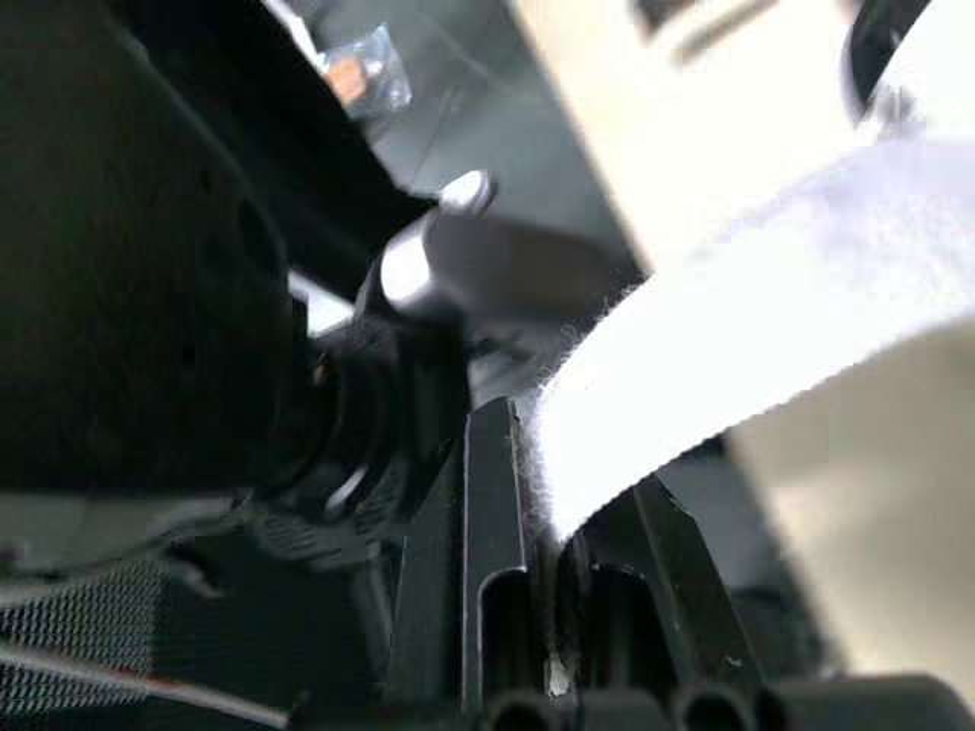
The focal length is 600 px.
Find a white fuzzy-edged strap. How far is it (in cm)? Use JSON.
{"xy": [858, 262], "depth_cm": 5.6}
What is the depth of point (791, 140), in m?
0.174
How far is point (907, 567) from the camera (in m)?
0.127
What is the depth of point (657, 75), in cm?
20.7
